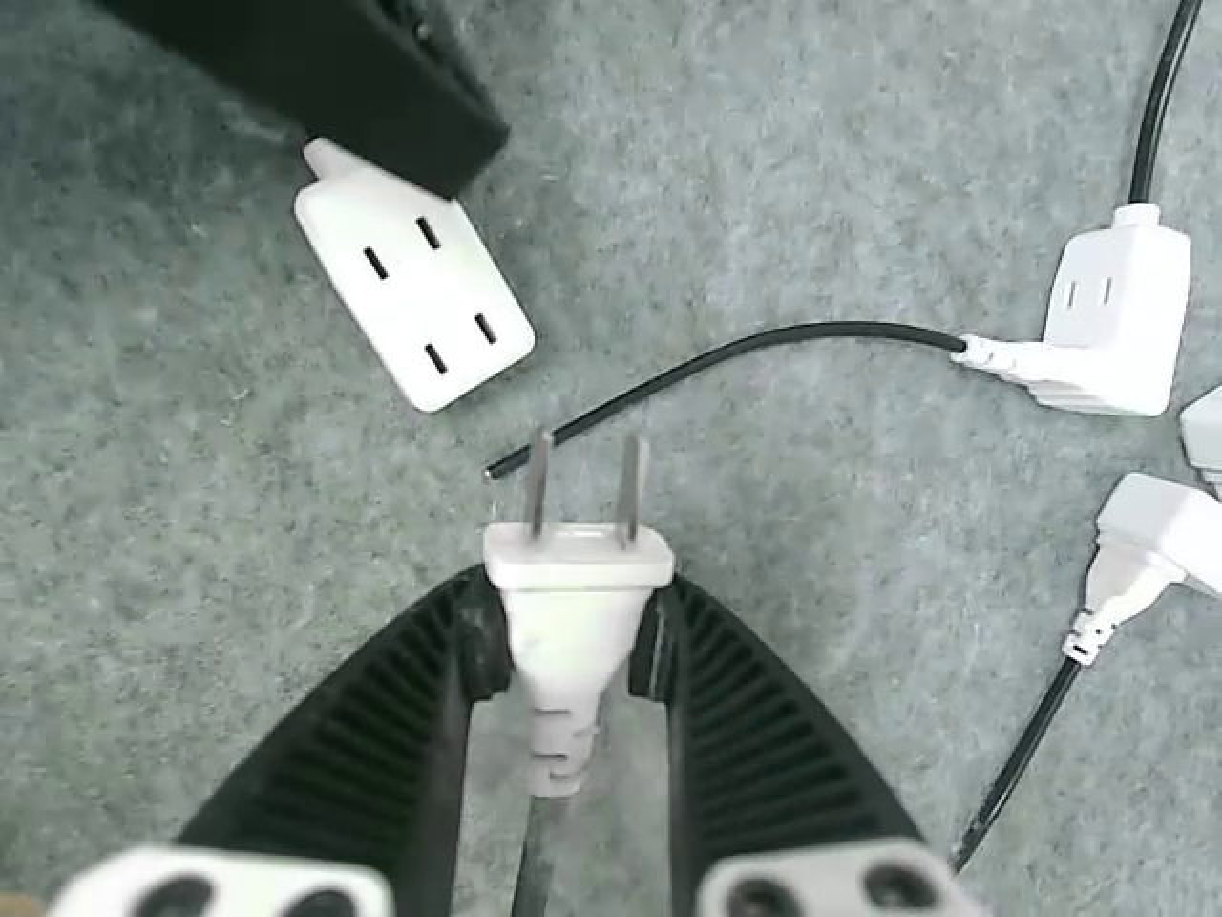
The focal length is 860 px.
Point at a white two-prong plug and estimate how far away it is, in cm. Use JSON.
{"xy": [575, 575], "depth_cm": 11.9}
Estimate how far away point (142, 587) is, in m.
0.183
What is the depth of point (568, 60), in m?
0.196
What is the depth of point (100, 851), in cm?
18.7
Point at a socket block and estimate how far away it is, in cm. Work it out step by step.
Pixel: (417, 295)
Edge pixels: (340, 298), (468, 218)
Size in pixels = √((468 - 340)² + (298 - 218)²) = 151 px
True size ≈ 3.0 cm
Distance = focal length × true size / size in pixels = 860 × 3.0 / 151 = 17.1 cm
